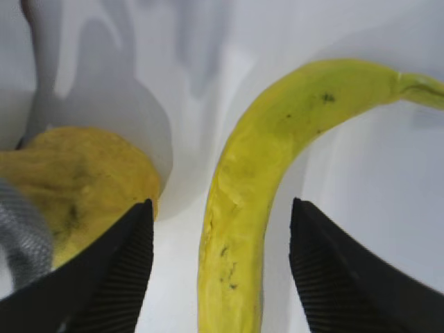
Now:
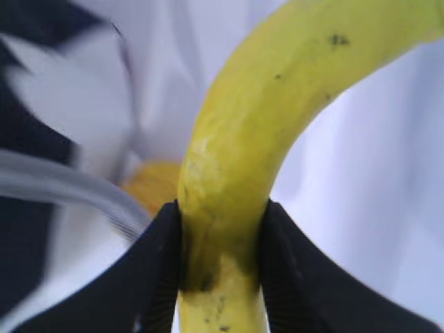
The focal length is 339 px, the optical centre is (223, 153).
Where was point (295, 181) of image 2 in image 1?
hidden
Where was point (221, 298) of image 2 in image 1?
moved
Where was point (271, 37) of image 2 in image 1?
moved
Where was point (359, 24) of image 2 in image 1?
moved
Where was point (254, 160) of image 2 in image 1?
moved
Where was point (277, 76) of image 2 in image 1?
moved
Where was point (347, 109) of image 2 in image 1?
[302, 15]
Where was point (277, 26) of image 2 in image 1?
moved
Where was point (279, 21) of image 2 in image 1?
moved
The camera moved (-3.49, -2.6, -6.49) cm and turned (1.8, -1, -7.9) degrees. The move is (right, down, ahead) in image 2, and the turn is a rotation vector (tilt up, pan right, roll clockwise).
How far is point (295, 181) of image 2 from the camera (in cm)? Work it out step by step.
In image 1: hidden, so can't triangulate
Estimated depth ≈ 24.7 cm
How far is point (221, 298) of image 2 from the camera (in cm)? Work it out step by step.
In image 1: it moved, so can't triangulate
Estimated depth ≈ 10.8 cm
